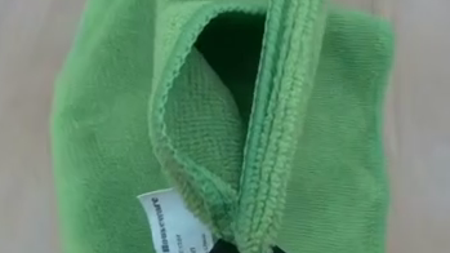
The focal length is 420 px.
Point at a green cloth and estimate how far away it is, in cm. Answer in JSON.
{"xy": [268, 61], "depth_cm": 10.3}
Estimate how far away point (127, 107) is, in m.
0.160
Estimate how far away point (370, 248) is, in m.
0.183
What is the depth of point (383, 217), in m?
0.189
